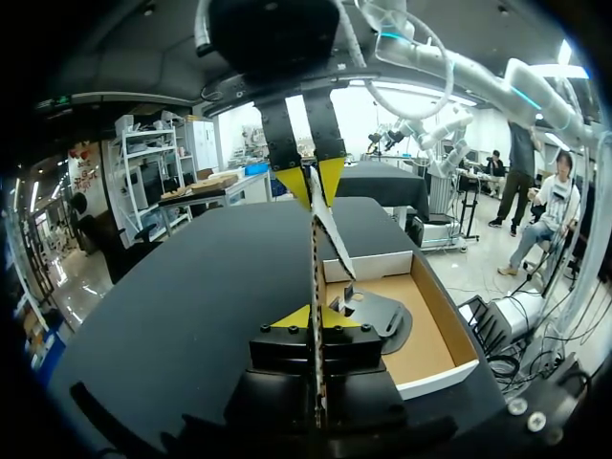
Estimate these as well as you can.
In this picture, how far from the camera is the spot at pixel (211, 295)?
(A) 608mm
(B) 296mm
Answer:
(B) 296mm
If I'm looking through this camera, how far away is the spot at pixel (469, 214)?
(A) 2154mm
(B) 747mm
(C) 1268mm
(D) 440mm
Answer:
(A) 2154mm
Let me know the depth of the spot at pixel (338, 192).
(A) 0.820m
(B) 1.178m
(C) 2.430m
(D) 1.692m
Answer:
(B) 1.178m
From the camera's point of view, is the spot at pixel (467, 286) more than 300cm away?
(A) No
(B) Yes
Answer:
(A) No
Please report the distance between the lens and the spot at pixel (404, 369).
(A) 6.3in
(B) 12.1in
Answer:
(A) 6.3in
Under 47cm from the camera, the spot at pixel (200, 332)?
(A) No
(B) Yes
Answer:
(B) Yes
